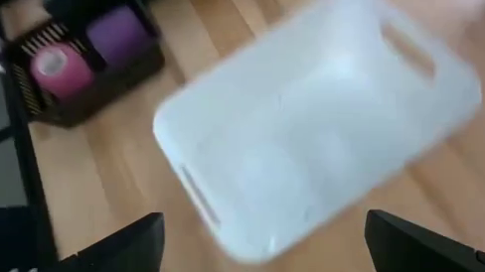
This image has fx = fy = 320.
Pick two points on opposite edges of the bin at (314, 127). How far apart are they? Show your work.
True span ≈ 19.8 cm
Opposite edges: (191, 198), (429, 36)
Span in the image = sqrt((429 - 191)^2 + (198 - 36)^2) = 288 px
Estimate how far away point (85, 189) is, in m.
0.329
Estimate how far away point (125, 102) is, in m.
0.351
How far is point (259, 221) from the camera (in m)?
0.281
